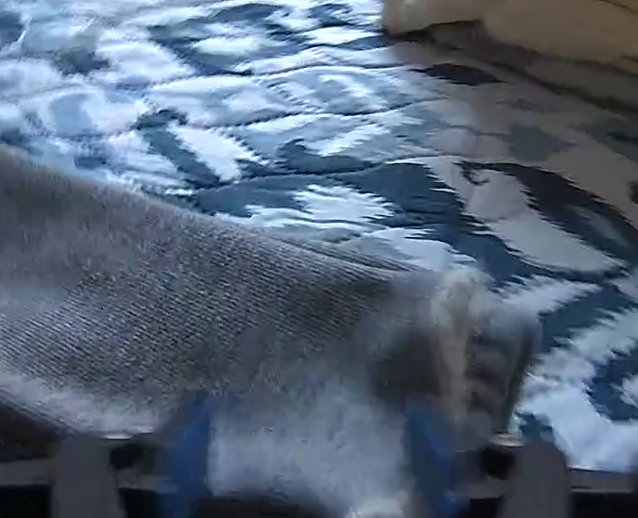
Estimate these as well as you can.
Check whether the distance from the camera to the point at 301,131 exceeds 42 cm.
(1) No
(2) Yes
1
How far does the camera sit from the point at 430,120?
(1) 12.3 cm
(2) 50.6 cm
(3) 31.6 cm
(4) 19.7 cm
3
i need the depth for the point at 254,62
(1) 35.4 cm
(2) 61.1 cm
1
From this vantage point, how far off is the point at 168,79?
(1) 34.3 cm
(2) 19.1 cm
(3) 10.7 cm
1
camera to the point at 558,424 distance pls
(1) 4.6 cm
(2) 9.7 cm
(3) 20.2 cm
3
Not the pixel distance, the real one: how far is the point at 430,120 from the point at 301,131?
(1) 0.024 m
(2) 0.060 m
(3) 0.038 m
2
